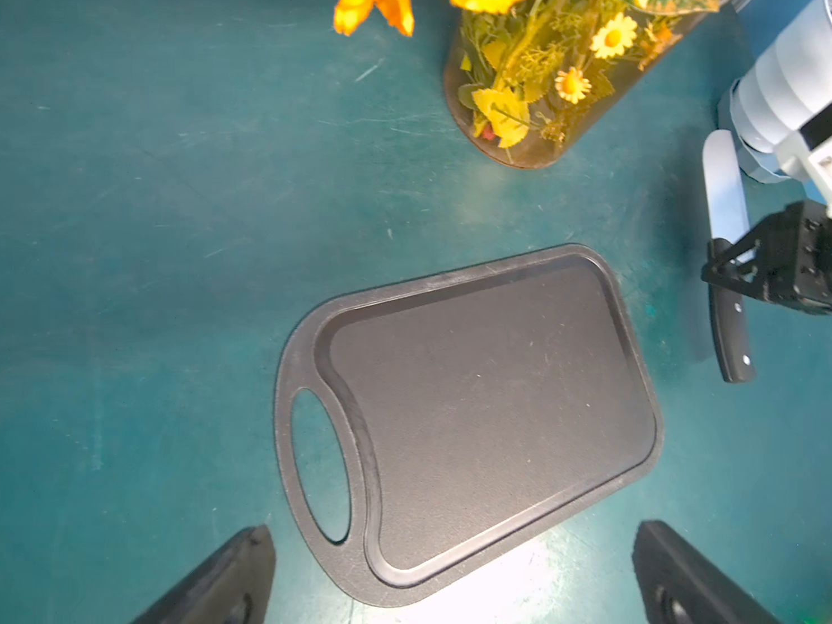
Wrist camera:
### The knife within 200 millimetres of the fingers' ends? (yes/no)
no

